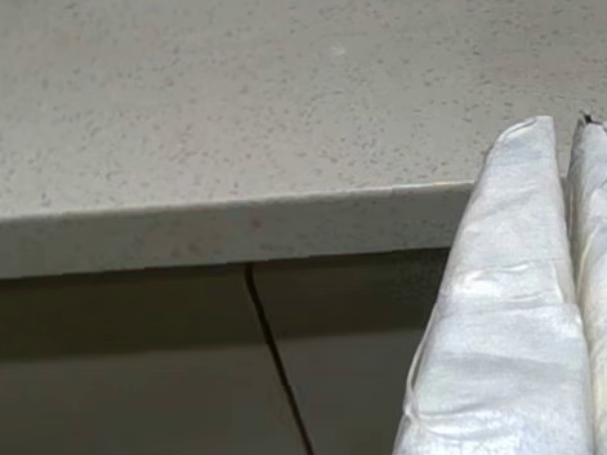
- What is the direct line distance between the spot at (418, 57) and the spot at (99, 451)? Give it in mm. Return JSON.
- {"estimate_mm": 299}
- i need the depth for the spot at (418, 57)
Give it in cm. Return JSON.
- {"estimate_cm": 38.4}
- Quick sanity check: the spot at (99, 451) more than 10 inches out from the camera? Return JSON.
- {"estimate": true}
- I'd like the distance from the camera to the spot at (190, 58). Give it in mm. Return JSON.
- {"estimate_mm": 419}
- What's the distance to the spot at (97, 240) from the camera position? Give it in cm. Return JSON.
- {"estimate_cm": 36.3}
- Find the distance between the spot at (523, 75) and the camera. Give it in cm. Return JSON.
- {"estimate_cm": 36.1}
